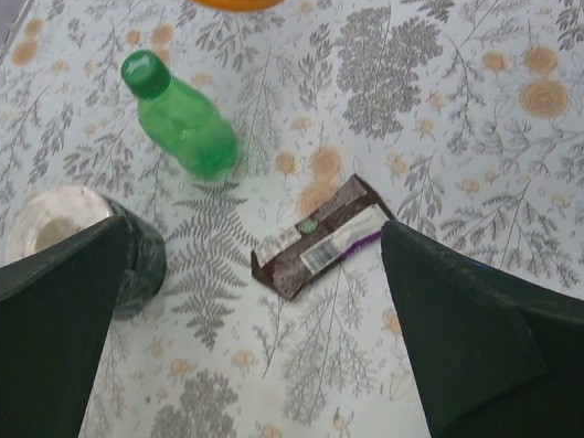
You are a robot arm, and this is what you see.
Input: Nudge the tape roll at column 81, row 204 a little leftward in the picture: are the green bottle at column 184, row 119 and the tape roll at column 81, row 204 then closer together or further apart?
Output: further apart
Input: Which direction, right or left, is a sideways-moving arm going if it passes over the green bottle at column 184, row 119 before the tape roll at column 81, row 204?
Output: left
